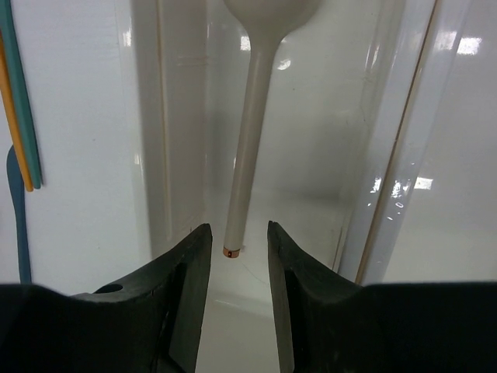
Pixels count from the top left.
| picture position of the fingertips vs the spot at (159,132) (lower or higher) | lower |
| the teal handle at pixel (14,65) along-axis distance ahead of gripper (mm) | 103 |
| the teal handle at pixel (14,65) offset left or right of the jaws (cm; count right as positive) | -14 |
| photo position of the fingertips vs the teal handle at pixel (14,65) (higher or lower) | lower |
